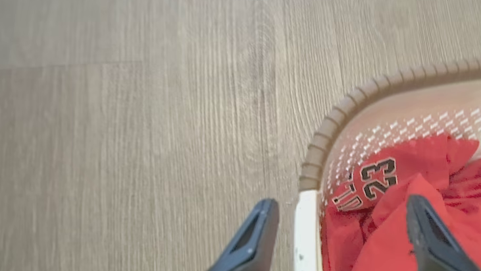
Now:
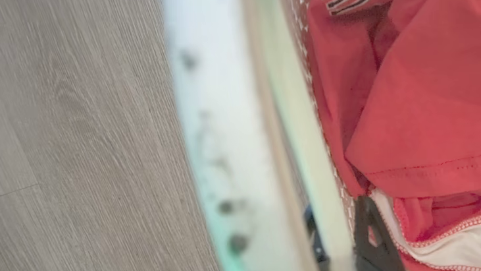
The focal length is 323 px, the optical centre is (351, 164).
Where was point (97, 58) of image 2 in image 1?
out of view
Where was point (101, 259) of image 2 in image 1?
out of view
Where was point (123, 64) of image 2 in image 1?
out of view
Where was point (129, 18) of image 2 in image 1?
[124, 245]
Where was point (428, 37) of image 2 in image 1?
moved
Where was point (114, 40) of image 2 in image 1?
[96, 270]
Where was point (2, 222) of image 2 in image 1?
out of view
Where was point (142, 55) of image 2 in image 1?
out of view
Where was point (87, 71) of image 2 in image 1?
out of view
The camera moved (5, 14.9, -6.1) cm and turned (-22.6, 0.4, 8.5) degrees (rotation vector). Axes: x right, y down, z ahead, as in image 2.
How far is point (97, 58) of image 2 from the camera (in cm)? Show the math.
Same point in image 1: out of view, so can't triangulate
Depth by eye ≈ 34.9 cm
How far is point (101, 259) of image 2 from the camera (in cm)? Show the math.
Same point in image 1: out of view, so can't triangulate
Depth by eye ≈ 38.8 cm
